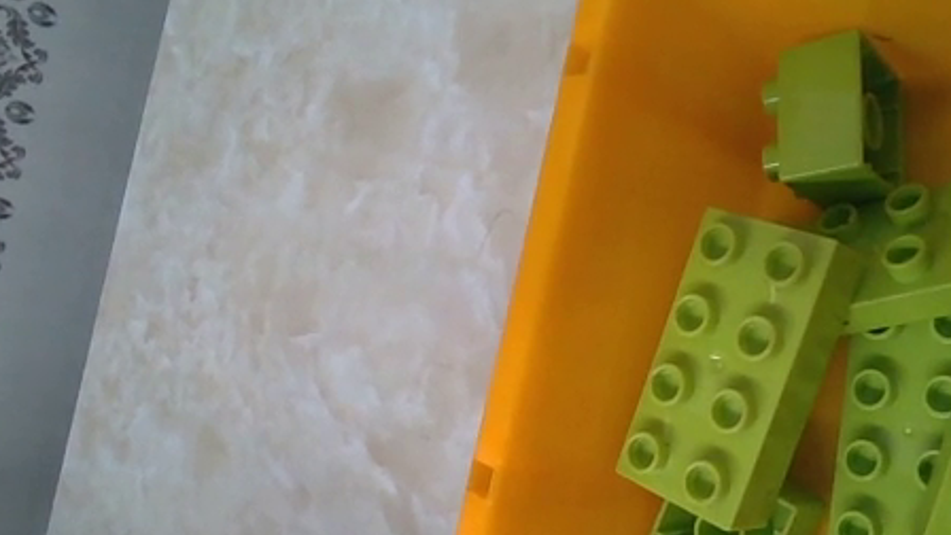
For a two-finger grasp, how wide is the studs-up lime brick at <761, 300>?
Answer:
3.5 centimeters
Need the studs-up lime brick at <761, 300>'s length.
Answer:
6.2 centimeters
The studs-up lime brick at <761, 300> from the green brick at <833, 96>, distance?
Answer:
4.9 centimeters
